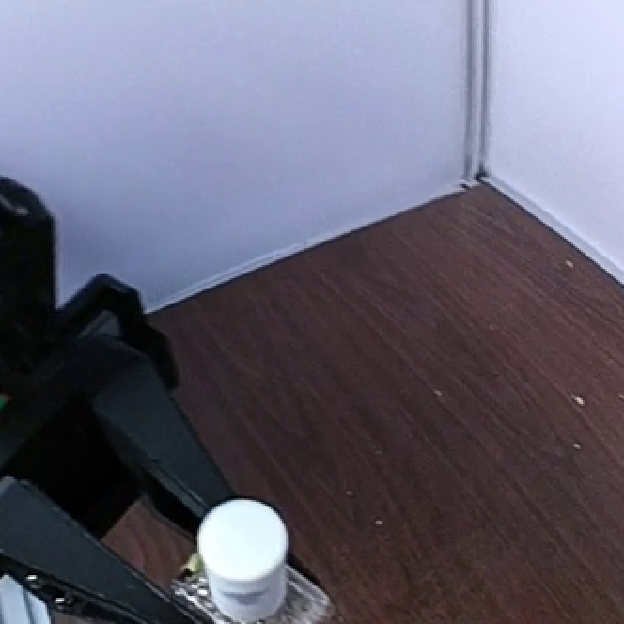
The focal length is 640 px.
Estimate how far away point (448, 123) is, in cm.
81.0
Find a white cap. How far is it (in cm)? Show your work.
Location: (243, 534)
Edges: (202, 560), (284, 560)
Size in the image = 284 - 202 = 82 px
Real size ≈ 1.5 cm
Depth = focal length * real size / size in the image = 640 * 1.5 / 82 = 11.7 cm
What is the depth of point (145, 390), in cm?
16.3
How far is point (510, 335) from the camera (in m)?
0.634
